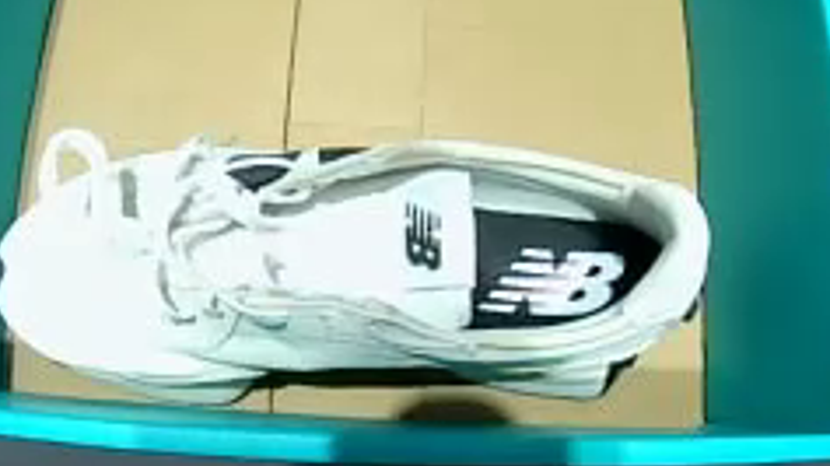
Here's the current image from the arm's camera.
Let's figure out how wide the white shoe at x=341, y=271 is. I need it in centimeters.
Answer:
about 7.9 centimeters
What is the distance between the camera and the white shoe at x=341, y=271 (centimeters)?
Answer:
about 24.7 centimeters
